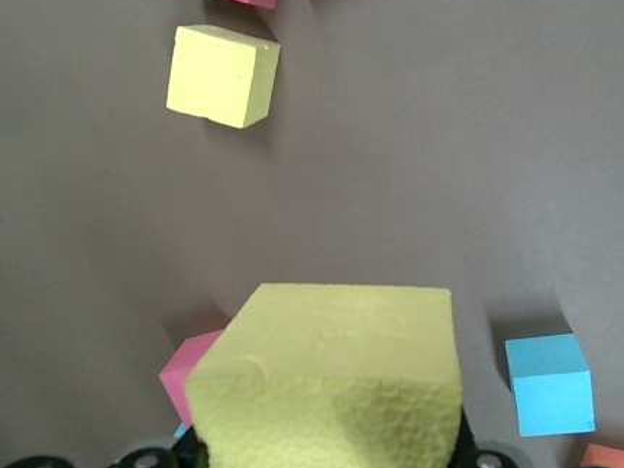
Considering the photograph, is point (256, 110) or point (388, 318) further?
point (256, 110)

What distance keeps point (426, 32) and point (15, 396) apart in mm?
562

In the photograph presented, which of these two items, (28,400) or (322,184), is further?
(28,400)

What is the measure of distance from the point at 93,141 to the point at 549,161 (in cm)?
38.9

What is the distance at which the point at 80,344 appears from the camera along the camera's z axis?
59.4 cm

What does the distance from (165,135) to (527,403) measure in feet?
1.23

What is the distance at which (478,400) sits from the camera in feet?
1.70

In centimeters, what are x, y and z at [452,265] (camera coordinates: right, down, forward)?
(12.2, 2.8, 47.8)

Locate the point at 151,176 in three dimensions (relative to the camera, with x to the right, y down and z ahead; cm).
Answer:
(-14.0, -5.1, 51.1)

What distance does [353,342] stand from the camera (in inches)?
5.34

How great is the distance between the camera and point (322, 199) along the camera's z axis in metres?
0.48

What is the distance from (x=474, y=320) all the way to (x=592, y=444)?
172 millimetres

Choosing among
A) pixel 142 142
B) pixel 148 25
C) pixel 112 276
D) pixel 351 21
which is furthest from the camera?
pixel 112 276

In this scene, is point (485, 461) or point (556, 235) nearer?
point (485, 461)

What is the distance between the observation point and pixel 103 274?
0.56 meters

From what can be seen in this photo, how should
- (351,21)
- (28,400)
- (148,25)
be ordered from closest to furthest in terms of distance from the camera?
(351,21) < (148,25) < (28,400)

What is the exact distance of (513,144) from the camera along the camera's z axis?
0.43 metres

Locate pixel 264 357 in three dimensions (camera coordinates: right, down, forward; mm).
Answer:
(-11, 28, 131)

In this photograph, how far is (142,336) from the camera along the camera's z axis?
22.63 inches

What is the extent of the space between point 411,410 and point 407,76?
14.05 inches

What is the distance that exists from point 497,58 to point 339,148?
144 mm

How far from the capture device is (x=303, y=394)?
0.12 m

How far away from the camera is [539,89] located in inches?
16.21
